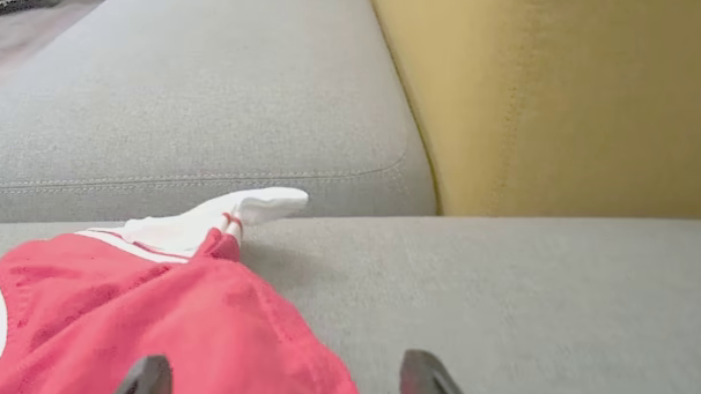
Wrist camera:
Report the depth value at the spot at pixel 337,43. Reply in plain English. The depth is 84.3 centimeters.
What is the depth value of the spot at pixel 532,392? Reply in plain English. About 24.6 centimeters.
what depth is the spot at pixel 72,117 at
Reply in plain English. It's about 60.4 centimeters away.
